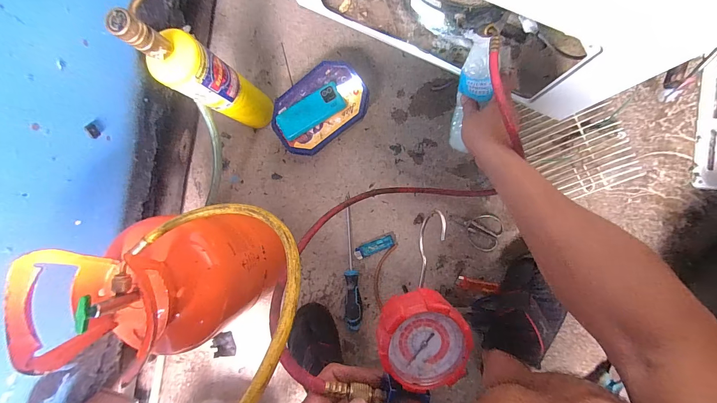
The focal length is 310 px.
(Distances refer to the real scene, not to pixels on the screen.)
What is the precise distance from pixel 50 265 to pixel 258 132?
40.3cm

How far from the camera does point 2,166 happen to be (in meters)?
0.334

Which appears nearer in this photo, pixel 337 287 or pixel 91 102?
pixel 91 102

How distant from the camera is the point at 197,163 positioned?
26.63 inches

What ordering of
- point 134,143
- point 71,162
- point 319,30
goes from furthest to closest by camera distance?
point 319,30 → point 134,143 → point 71,162

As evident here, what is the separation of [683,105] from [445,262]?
49.6 centimetres

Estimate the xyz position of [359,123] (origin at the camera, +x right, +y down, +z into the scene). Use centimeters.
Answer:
(0.2, -15.6, 62.0)

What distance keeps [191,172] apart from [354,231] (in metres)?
0.380

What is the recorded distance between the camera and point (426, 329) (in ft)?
0.808

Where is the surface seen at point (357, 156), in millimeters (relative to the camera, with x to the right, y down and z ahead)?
(-2, -92, 625)

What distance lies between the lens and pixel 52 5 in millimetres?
350

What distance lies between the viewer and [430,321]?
0.809ft

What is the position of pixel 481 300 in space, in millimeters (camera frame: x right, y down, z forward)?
(236, 190, 591)

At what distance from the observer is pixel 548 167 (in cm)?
57.5

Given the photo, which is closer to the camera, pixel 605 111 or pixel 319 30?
pixel 605 111

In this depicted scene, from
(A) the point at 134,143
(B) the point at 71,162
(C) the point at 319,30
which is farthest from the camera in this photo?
(C) the point at 319,30

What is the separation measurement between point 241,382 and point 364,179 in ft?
1.693

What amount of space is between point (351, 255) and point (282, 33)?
0.478m

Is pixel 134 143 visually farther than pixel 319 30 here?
No

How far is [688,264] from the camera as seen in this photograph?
0.543 meters

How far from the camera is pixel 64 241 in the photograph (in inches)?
16.45

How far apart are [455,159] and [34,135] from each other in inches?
24.08

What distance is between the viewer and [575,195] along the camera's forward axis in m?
0.564
